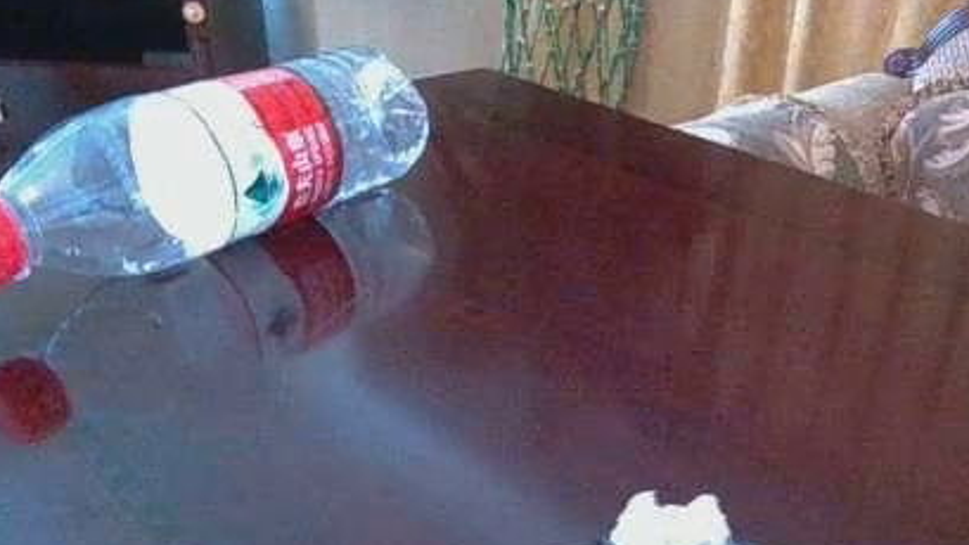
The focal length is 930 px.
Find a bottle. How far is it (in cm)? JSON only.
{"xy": [148, 183], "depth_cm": 33.7}
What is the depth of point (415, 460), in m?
0.274
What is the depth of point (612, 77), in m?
1.988
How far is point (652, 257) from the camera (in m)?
0.398
